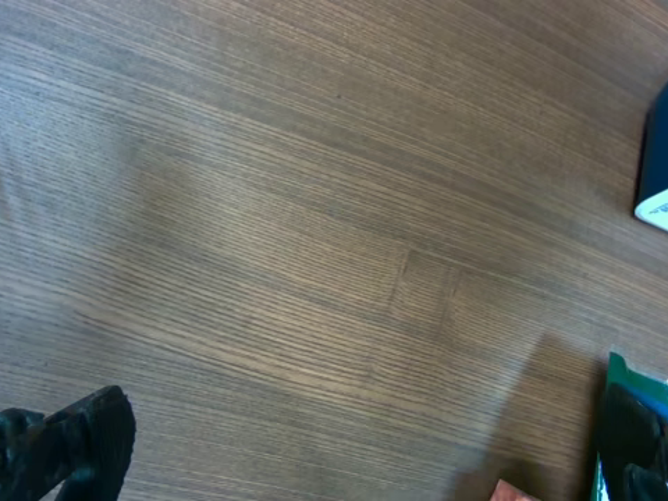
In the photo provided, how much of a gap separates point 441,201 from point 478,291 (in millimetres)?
63

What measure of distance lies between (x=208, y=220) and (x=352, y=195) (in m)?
0.09

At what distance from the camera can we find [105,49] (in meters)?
0.26

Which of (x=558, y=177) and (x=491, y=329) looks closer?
(x=491, y=329)

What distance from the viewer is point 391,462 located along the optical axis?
25.8cm

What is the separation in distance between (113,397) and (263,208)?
18.1 centimetres

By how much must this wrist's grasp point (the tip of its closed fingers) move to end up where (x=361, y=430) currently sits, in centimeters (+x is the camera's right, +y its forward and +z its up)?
(1.0, 16.2, -6.9)

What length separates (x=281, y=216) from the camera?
265 mm

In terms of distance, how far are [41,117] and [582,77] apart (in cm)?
35.9

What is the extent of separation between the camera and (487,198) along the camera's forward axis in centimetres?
29.8

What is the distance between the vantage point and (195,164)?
0.26 m

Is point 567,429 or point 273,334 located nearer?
point 273,334

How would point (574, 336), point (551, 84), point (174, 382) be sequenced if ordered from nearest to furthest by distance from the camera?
1. point (174, 382)
2. point (574, 336)
3. point (551, 84)

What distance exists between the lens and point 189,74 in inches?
10.43

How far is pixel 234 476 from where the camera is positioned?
240 millimetres

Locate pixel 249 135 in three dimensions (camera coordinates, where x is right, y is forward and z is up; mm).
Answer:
(-49, 268, 67)

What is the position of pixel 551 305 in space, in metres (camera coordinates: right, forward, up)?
(0.148, 0.297, -0.037)

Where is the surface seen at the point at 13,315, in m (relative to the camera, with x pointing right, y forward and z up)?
(-0.155, 0.229, -0.031)

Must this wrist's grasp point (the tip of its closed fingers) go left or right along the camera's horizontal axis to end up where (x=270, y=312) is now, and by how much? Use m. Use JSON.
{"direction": "left", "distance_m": 0.041}

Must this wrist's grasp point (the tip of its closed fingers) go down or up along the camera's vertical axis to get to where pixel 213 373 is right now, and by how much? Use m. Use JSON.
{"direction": "down", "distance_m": 0.031}

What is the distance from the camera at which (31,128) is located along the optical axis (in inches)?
9.57

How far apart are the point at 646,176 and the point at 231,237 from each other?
0.29 metres

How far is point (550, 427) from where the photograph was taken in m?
0.28

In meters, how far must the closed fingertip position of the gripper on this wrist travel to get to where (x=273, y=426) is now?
0.17

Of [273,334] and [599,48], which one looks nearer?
[273,334]

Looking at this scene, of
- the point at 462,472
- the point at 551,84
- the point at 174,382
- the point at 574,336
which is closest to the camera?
the point at 174,382

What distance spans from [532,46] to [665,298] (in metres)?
0.21
